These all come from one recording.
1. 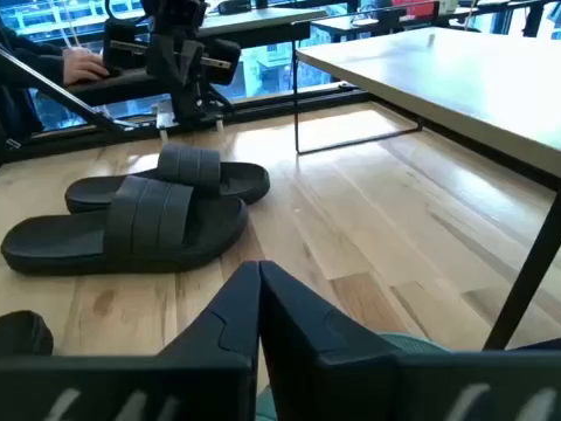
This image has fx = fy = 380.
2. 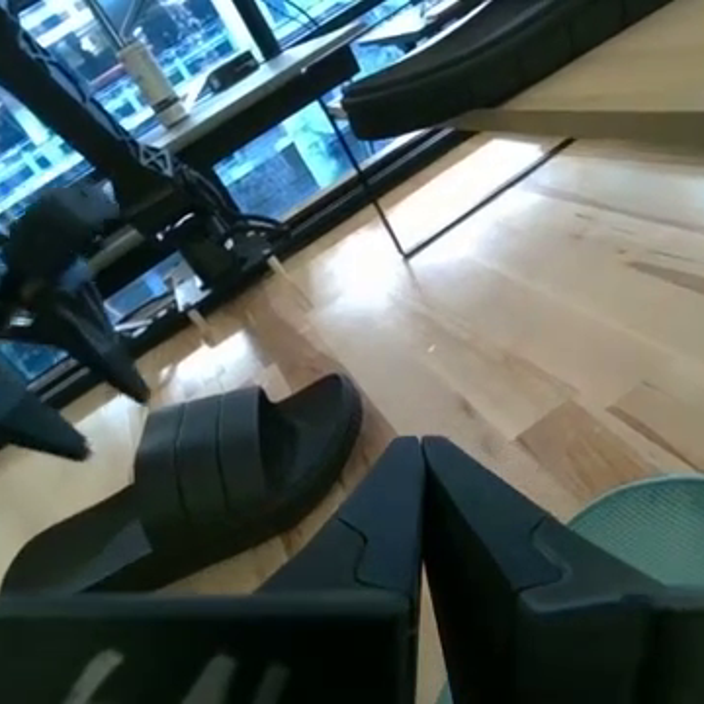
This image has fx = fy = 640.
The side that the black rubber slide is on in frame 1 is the left.
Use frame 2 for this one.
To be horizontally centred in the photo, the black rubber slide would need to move right.
